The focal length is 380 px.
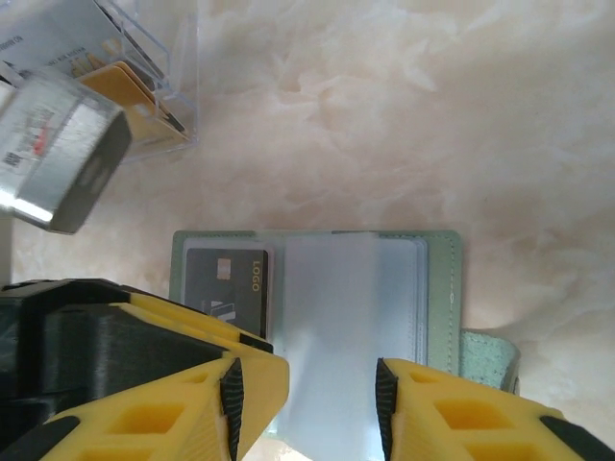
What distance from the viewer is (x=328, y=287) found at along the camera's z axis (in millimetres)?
176

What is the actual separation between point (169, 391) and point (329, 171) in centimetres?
13.7

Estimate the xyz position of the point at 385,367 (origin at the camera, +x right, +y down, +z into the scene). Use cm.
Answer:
(1.7, 2.9, 8.4)

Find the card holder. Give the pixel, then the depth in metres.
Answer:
[442, 288], 0.159 metres

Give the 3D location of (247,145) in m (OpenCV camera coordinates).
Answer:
(-0.034, -0.050, 0.212)

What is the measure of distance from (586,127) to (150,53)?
254 millimetres

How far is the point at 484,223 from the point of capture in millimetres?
155

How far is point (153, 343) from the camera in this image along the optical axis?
0.10 metres

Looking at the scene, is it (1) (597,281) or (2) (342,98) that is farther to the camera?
(2) (342,98)

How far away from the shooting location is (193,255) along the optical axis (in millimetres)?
214

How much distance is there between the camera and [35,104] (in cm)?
10.3

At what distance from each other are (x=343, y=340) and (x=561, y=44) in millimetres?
151

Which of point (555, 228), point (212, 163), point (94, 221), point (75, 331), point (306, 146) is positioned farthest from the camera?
point (94, 221)

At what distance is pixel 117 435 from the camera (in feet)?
0.19

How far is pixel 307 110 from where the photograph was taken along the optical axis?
0.20 metres

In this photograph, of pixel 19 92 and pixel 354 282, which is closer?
pixel 19 92

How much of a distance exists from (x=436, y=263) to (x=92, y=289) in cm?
13.6

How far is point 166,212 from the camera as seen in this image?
235mm
